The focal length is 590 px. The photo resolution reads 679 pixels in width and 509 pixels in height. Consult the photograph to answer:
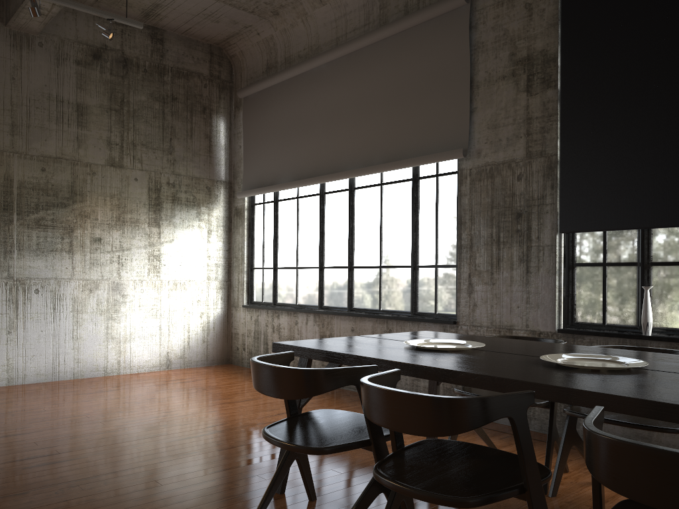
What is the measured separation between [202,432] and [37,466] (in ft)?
4.71

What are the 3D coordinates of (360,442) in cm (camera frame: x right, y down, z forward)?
(11, 88, 307)

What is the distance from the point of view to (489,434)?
5499mm

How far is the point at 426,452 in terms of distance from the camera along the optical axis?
113 inches

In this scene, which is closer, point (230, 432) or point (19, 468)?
point (19, 468)

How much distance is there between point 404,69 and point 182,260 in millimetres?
4571

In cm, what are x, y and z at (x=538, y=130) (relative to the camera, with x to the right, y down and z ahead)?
(191, -137, 564)

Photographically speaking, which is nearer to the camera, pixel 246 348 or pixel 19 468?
pixel 19 468

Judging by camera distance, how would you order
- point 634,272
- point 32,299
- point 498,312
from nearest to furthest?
point 634,272, point 498,312, point 32,299

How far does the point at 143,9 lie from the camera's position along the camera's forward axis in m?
8.41

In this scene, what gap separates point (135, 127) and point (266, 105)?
1.98 metres

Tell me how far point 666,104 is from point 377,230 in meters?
3.50

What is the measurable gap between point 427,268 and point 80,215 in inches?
194

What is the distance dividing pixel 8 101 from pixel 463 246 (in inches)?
241

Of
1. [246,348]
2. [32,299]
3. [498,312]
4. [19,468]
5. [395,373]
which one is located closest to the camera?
[395,373]

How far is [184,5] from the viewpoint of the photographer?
8.27 m

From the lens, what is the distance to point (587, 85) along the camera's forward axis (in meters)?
5.31

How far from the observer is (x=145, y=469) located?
4.38 meters

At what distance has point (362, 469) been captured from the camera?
14.6 ft

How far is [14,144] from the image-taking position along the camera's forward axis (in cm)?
769

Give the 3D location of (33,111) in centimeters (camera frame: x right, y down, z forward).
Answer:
(-409, -216, 785)

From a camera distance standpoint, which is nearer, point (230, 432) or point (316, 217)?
point (230, 432)

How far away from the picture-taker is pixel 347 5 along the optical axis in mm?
7691
